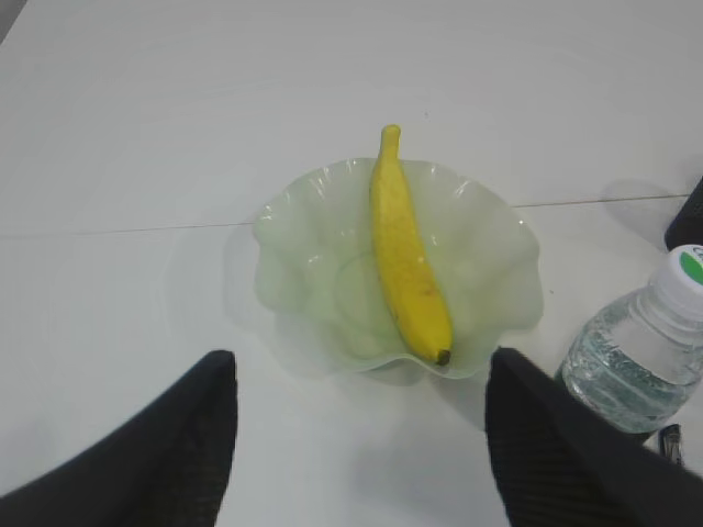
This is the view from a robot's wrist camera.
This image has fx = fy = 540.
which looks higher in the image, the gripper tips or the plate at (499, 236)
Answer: In the image, the plate at (499, 236) appears higher than the gripper tips.
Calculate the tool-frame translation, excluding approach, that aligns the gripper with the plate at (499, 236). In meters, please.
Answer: The alignment correction needed for the plate at (499, 236) in the end effector's frame is 0.114 m to the right and 0.077 m down.
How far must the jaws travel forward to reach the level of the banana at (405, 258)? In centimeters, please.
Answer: Around 29.0 cm to go.
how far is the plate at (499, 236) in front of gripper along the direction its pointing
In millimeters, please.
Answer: 308 mm more.
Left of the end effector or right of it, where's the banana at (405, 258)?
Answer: Right, as far as I can tell.
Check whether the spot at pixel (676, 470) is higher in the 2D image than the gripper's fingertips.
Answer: No.
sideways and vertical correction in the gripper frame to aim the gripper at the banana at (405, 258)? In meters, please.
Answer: It's 0.038 m to the right and 0.089 m down.
